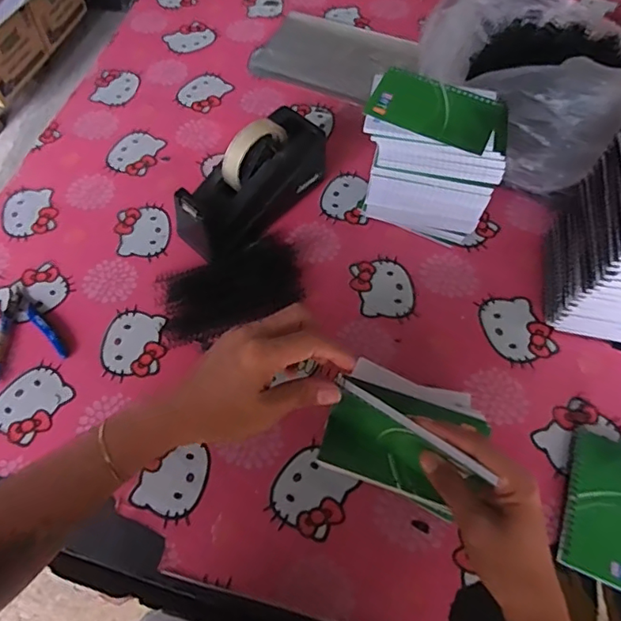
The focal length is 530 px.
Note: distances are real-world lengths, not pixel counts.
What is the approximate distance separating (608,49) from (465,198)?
13.57 inches

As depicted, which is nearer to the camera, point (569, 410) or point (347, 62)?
point (569, 410)

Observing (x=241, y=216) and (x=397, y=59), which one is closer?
(x=241, y=216)

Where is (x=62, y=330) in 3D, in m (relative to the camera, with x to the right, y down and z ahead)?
(-0.298, 0.023, 0.627)

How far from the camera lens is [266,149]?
0.64 m

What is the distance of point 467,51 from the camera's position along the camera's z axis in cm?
72.9

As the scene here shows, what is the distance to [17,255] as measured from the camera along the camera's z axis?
2.237 feet

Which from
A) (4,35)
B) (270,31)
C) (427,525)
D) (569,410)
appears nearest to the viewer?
(427,525)

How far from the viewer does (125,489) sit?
21.42 inches

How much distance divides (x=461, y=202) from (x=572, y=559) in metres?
0.37

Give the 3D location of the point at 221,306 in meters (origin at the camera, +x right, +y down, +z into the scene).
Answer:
(-0.108, -0.006, 0.637)

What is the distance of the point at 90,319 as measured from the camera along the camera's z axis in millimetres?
633

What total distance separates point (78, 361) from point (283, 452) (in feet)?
0.86

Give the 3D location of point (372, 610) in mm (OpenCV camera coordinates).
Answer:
(54, 268, 505)

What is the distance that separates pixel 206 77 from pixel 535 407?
2.257 ft

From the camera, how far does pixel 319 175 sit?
69.5cm

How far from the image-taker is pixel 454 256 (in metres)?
0.69

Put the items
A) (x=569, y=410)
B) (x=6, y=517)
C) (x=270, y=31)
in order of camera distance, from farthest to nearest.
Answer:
(x=270, y=31) → (x=569, y=410) → (x=6, y=517)

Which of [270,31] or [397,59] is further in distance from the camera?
[270,31]

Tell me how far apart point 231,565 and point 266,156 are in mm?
447

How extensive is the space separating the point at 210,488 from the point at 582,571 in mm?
356

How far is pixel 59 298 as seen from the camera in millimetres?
649

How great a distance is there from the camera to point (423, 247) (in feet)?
2.28
